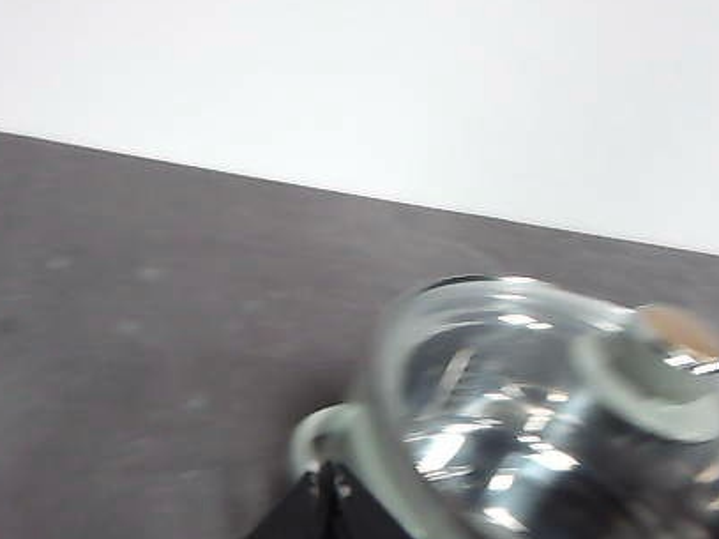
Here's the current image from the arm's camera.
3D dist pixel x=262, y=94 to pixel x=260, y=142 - 47 millimeters
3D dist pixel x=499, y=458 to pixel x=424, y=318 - 107 millimeters
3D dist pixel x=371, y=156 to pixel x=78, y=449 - 467 millimeters
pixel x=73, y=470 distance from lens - 415 millimeters
